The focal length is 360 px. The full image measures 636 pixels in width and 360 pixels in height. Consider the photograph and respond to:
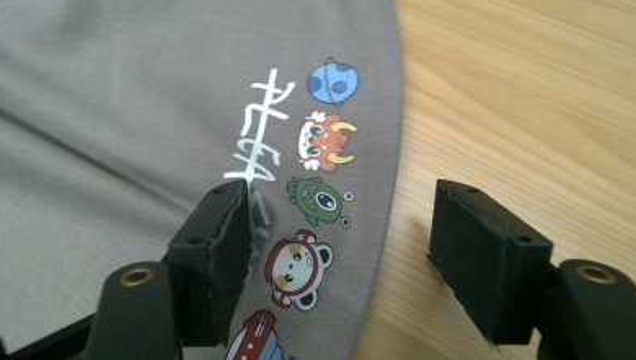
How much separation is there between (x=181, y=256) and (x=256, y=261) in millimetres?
32

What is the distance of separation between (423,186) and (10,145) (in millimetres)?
138

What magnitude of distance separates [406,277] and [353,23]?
4.11 inches

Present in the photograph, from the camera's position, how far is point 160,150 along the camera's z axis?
11.0 cm

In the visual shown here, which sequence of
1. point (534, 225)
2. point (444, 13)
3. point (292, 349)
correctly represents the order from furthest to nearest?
point (444, 13)
point (534, 225)
point (292, 349)

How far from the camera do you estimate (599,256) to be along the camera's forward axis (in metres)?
0.11

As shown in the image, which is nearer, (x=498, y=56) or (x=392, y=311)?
(x=392, y=311)

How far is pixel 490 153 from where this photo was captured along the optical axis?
0.412ft

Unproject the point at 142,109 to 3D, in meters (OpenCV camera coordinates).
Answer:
(-0.061, -0.024, 0.121)

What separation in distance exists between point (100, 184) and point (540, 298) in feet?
0.38

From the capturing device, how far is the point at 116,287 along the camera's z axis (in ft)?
0.20

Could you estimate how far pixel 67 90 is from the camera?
12.9cm

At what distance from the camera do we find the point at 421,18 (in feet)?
0.49

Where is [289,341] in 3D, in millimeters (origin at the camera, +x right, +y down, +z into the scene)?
(-7, 40, 88)

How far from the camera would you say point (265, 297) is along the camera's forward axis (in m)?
0.09

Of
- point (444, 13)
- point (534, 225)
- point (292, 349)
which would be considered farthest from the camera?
point (444, 13)

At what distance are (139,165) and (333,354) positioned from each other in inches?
3.07

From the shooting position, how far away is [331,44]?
0.14m

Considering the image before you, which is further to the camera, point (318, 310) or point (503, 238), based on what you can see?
point (318, 310)

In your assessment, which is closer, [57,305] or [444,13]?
[57,305]

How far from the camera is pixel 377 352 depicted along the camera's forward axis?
102mm

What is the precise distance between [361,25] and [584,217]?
10.8cm

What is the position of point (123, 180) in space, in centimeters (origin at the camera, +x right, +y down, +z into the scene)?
(-6.0, 0.0, 10.8)
